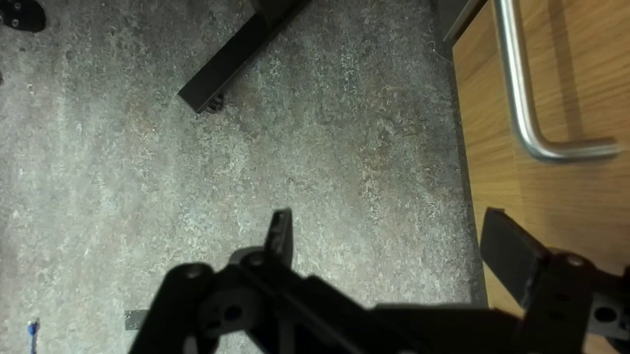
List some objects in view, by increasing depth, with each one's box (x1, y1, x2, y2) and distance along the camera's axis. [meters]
1. wooden cabinet: [453, 0, 630, 314]; 0.400 m
2. black metal stand: [179, 0, 310, 113]; 0.849 m

